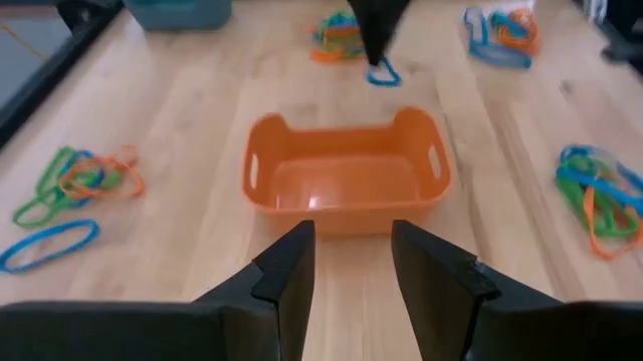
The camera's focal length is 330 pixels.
Distance, please: fingertips to the basket near (345, 172). Reply in plain English. The gap from the gripper tips to the basket near (345, 172) is around 20.1 centimetres.
